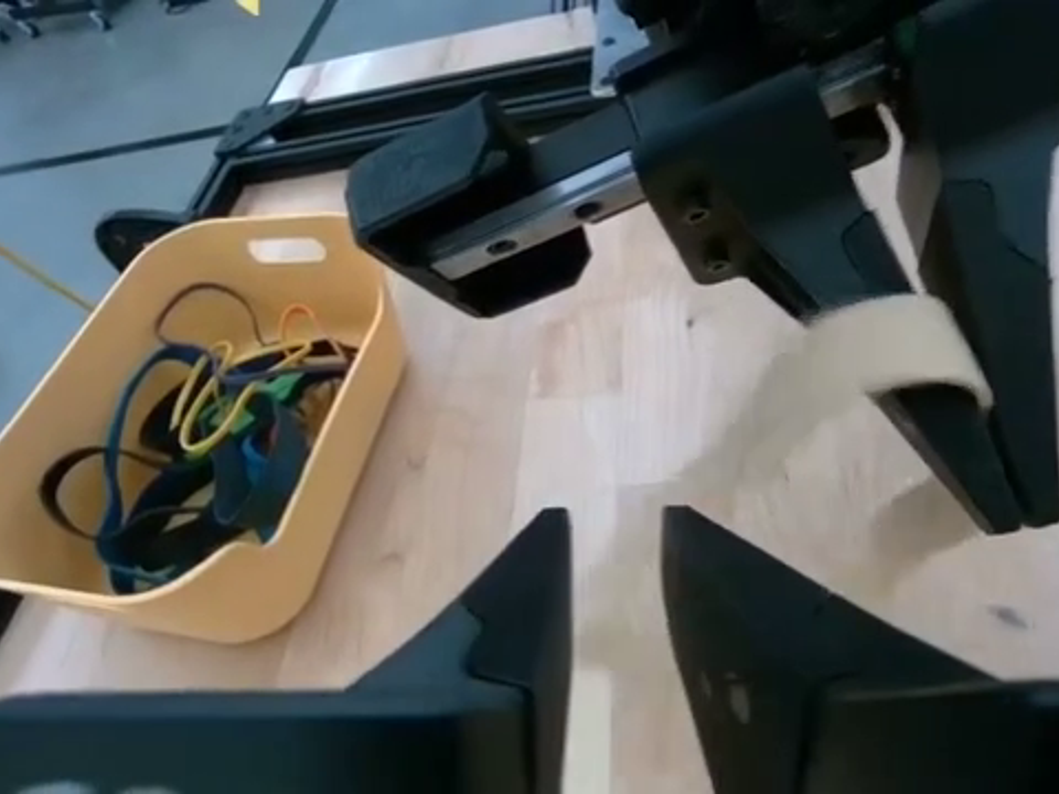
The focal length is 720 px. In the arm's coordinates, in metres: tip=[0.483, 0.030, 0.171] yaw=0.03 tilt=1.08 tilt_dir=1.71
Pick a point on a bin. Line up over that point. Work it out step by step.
Bin: pixel (309, 497)
Where the gripper would land: (688, 789)
Error right in the image ≈ -0.135 m
Error up in the image ≈ 0.105 m
Image right, in the arm's axes = (cos(yaw), sin(yaw)) = (cos(0.03), sin(0.03)) = (1.000, 0.030)
Image up, in the arm's axes = (-sin(yaw), cos(yaw)) = (-0.030, 1.000)
Move = error right · image right + error up · image up = -0.135 · (1.000, 0.030) + 0.105 · (-0.030, 1.000) = (-0.138, 0.101) m
Goal = tip + move = (0.483, 0.030) + (-0.138, 0.101) = (0.345, 0.131) m
Length of the move = √((-0.138)² + 0.101²) = 0.171 m
Lined up before moving (within 0.02 m)? 0.171 ≥ 0.02, so no
